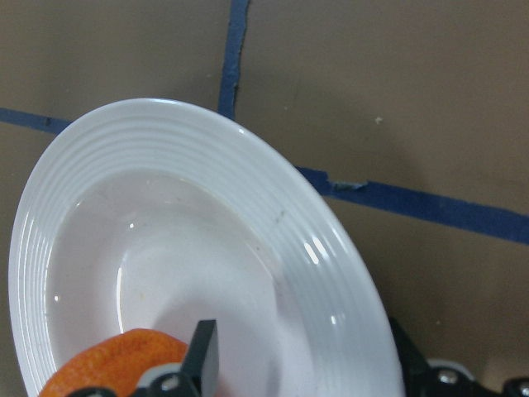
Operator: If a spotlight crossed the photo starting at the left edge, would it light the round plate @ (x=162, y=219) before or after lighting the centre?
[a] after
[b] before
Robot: b
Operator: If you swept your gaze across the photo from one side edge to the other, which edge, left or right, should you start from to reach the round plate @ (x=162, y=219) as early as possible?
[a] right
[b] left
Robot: b
